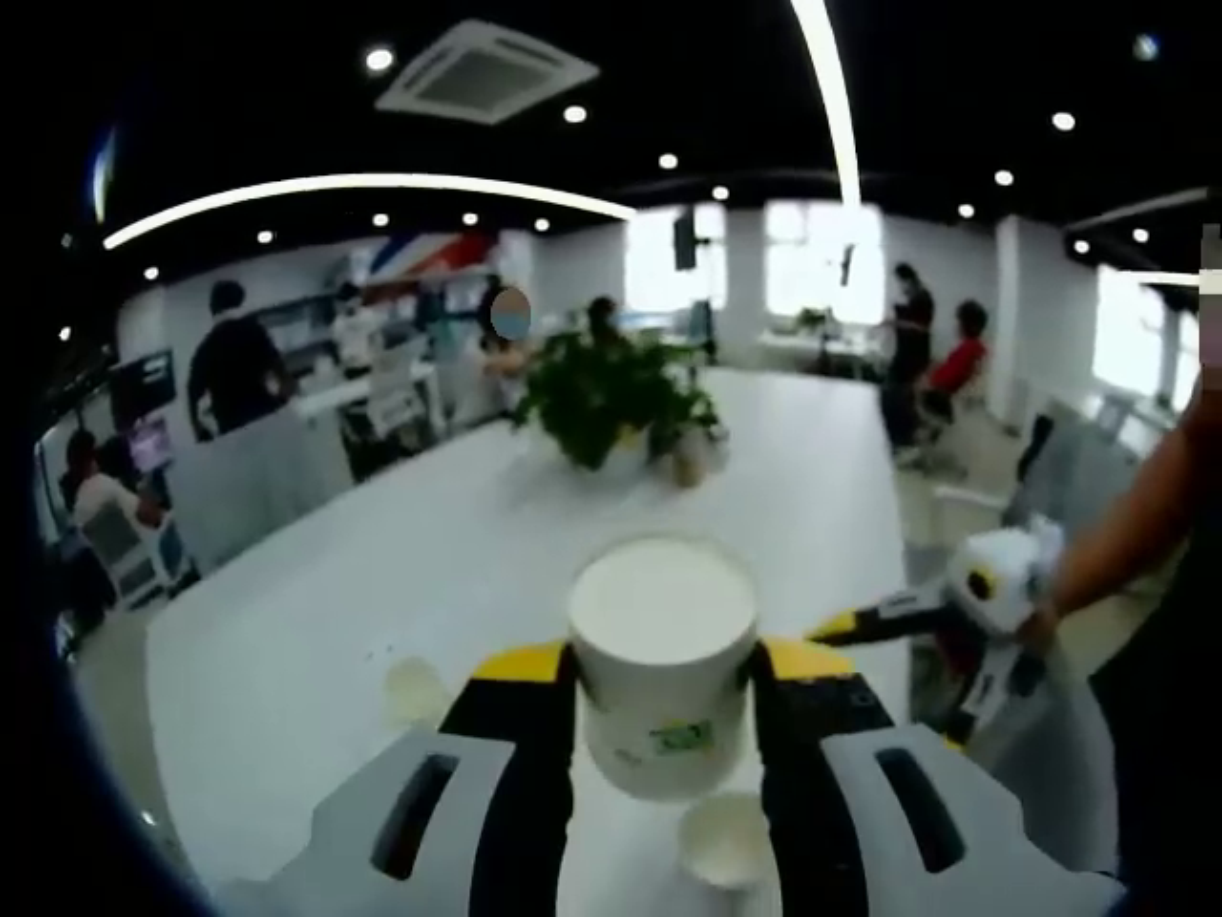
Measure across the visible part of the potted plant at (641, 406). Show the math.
Real span ≈ 37.6 cm
Edge pixels: (526, 394), (716, 415)
Span in pixels = √((716 - 526)² + (415 - 394)²) = 191 px
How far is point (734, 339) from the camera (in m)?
5.28
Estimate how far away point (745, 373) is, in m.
1.84
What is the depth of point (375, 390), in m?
2.18
